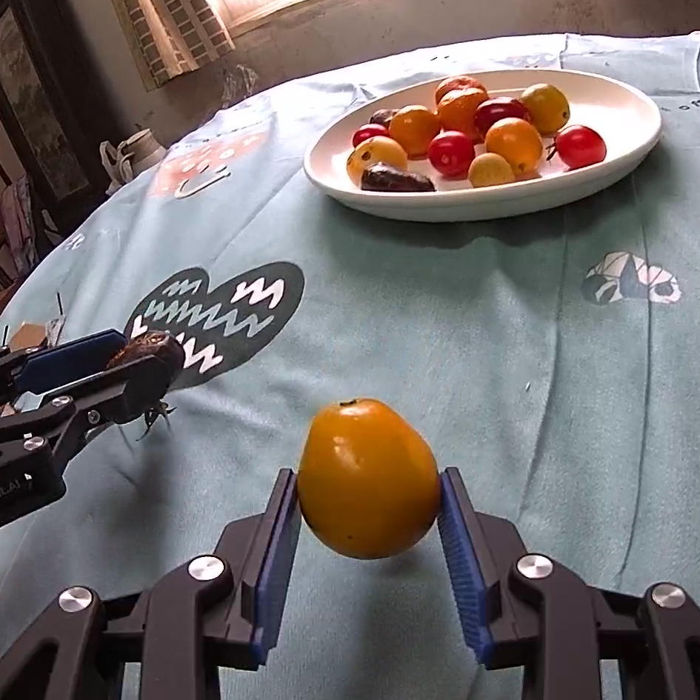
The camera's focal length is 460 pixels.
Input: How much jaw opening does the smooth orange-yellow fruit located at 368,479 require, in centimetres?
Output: Around 3.5 cm, I'd say.
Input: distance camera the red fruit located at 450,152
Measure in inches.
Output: Around 10.2 in.
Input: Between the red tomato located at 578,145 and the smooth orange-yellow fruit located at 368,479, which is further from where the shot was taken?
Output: The red tomato lies farther out.
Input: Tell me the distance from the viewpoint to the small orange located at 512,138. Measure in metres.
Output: I'd estimate 0.235 m.
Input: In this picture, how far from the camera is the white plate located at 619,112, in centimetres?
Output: About 26.0 cm.
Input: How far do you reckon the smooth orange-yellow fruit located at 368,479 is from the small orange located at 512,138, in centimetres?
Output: The distance is about 22.3 cm.
